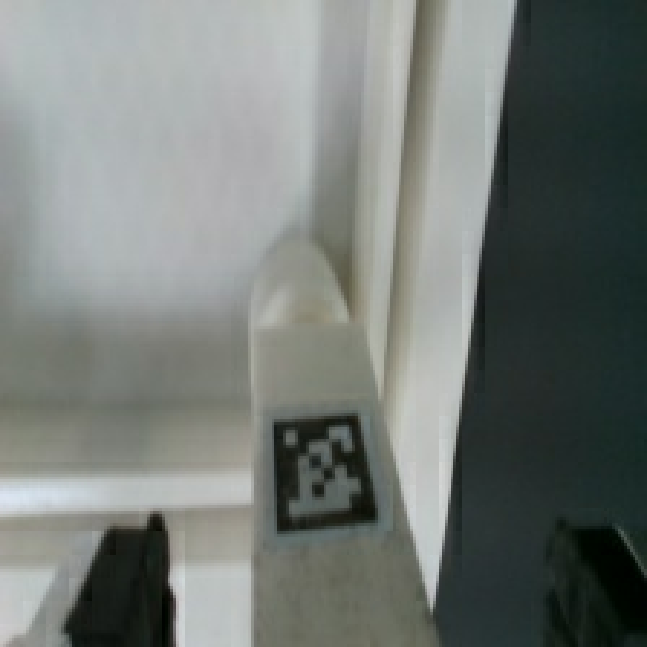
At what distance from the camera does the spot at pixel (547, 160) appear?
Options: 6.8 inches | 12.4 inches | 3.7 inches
6.8 inches

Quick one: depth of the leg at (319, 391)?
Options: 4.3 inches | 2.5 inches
4.3 inches

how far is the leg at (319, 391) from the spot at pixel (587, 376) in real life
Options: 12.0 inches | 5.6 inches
5.6 inches

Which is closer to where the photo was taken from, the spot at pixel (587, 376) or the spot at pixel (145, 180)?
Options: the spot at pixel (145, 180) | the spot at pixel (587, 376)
the spot at pixel (145, 180)

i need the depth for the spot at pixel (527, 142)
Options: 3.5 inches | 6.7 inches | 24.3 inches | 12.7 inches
6.7 inches

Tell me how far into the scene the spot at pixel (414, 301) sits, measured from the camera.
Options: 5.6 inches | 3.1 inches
5.6 inches

